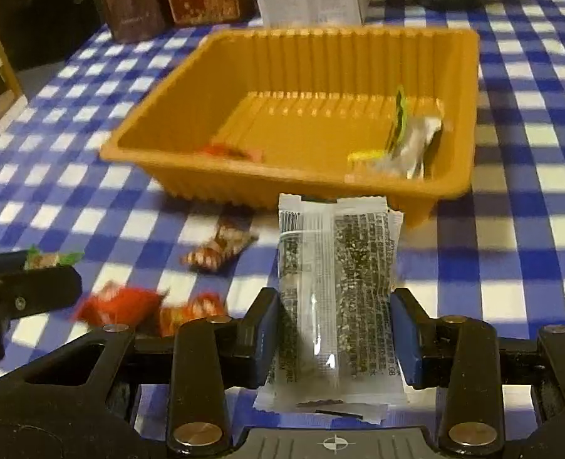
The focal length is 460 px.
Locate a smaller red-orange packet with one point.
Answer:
(195,309)

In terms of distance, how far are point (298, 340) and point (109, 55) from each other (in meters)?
0.635

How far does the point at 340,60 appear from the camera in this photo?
0.425 m

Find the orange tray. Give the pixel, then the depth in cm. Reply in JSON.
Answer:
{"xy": [468, 104], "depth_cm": 29.4}

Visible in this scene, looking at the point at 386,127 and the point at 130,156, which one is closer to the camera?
the point at 130,156

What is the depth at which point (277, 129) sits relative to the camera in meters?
0.432

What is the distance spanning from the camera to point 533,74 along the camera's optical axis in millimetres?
413

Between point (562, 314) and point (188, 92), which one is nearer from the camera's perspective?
point (562, 314)

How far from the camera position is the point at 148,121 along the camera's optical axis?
381 millimetres

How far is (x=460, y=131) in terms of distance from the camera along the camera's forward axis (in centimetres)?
27.8

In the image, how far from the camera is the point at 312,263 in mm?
147

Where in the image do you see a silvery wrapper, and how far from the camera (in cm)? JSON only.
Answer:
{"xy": [414, 140], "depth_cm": 34.1}

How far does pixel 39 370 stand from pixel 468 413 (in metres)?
0.073

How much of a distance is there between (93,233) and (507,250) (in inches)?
12.72

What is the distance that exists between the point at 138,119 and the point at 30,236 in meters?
0.152

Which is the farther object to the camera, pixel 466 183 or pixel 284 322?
pixel 466 183

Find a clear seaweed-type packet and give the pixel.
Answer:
(336, 290)

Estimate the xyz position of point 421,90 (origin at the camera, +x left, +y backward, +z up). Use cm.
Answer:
(-12.8, -40.9, 12.9)

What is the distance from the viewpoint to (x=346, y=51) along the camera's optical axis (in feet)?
1.371

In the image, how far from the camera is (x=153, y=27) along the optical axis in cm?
63.5

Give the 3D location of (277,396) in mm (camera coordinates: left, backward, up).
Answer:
(2, -133, -49)
